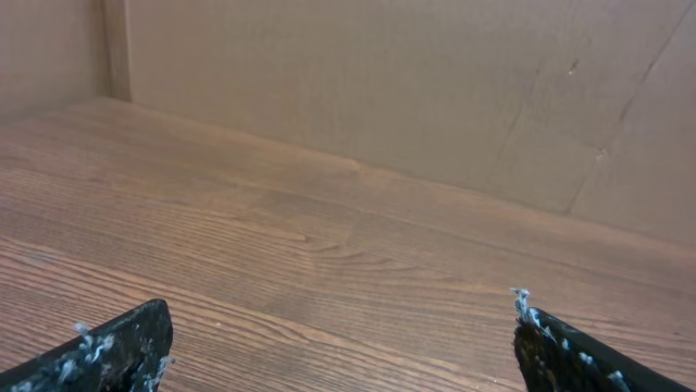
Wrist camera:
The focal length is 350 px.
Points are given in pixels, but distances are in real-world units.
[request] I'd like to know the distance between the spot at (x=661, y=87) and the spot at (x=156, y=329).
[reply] 67.8 centimetres
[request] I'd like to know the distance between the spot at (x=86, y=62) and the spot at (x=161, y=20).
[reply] 16.2 centimetres
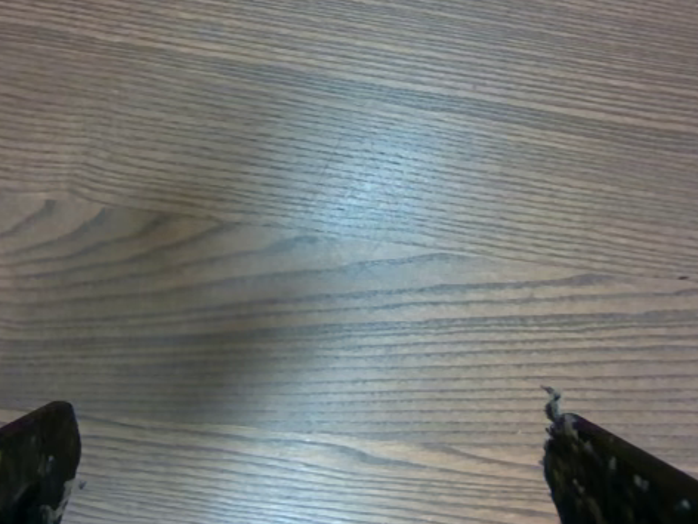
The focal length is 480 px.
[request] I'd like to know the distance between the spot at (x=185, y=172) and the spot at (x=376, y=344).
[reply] 15.0 centimetres
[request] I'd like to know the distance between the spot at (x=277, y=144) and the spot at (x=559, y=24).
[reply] 18.4 centimetres
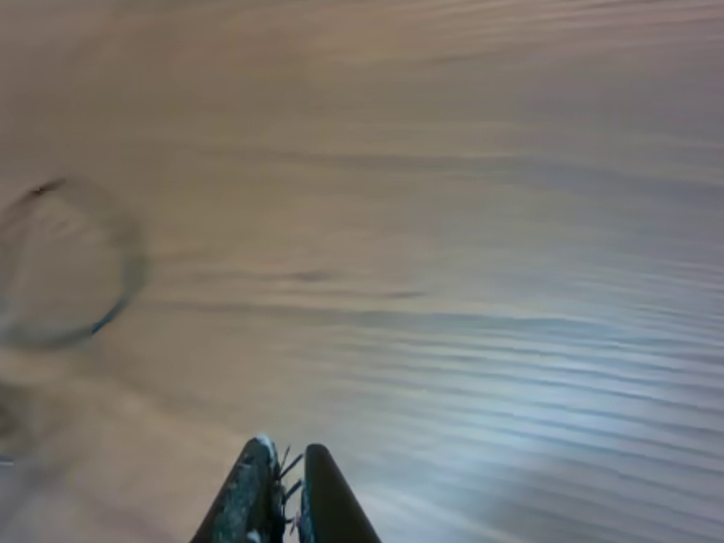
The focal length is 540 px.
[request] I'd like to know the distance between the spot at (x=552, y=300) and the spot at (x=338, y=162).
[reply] 17.6 centimetres
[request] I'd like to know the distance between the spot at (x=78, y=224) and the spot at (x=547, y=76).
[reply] 39.3 centimetres
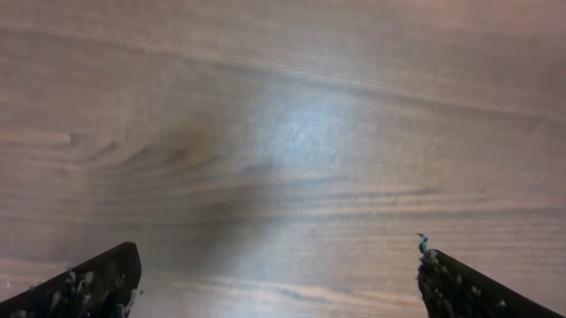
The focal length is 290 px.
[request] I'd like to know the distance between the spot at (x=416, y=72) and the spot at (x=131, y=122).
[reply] 29.2 centimetres
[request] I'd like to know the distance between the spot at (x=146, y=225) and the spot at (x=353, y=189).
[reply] 20.9 centimetres
